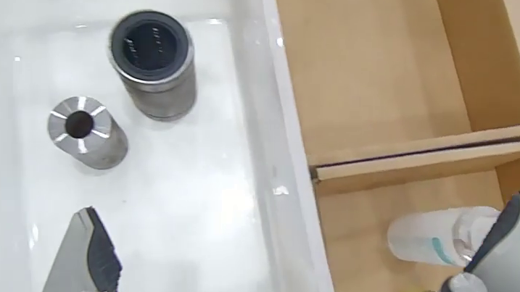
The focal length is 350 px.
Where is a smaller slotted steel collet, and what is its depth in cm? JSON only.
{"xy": [83, 131], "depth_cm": 22.3}
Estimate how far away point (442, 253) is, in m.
0.22
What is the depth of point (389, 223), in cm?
29.6
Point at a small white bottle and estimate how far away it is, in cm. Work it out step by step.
Position in the image: (429, 242)
Edges: (442, 210), (442, 266)
Apparent span = 266 - 210 = 56 px
Actual span: about 3.7 cm
Distance = focal length * actual span / apparent span = 350 * 3.7 / 56 = 23.1 cm
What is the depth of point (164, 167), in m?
0.27
